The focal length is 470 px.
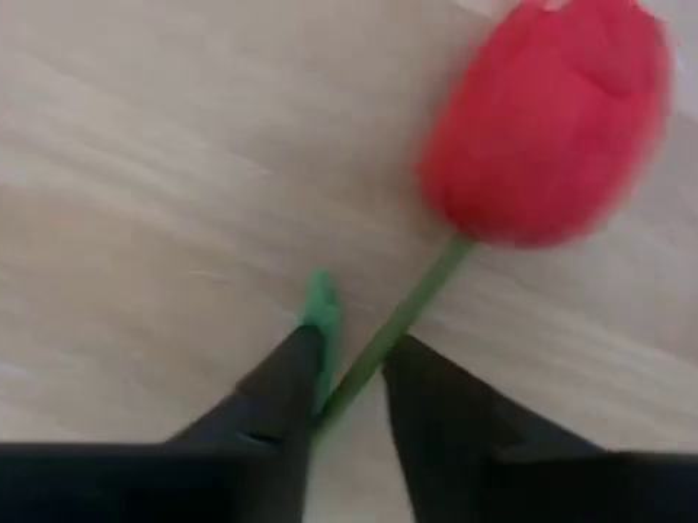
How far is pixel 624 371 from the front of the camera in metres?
0.101

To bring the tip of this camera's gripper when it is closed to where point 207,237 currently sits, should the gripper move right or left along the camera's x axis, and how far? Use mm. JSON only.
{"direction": "left", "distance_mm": 28}

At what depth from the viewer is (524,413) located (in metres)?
0.069

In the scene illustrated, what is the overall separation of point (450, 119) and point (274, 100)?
33mm

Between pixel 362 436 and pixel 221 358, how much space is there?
3.3 cm

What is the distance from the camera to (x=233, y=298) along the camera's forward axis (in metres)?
0.089

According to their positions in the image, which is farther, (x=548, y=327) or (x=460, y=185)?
(x=548, y=327)

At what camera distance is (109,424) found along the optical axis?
91 mm

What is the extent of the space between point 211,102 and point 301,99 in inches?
0.65

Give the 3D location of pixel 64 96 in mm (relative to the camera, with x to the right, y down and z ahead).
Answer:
(-51, -30, 80)

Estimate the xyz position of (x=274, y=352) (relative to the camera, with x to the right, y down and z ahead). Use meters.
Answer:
(-0.014, 0.017, 0.086)

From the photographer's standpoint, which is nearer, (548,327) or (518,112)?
(518,112)

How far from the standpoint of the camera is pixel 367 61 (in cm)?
8.5

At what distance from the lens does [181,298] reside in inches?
3.47

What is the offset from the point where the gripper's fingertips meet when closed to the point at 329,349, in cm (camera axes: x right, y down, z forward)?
(-0.5, -0.2, -1.6)

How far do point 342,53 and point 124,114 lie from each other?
0.135 feet

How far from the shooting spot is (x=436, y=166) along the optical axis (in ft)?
0.231

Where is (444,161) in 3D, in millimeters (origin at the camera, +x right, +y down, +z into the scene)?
(13, -14, 69)

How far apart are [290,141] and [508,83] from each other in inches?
1.53

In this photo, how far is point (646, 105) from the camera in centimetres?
6.5

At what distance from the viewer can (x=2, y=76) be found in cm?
7.8

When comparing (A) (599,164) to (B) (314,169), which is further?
(B) (314,169)

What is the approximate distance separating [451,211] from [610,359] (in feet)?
0.180

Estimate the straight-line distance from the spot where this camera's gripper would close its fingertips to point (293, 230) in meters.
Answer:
0.035
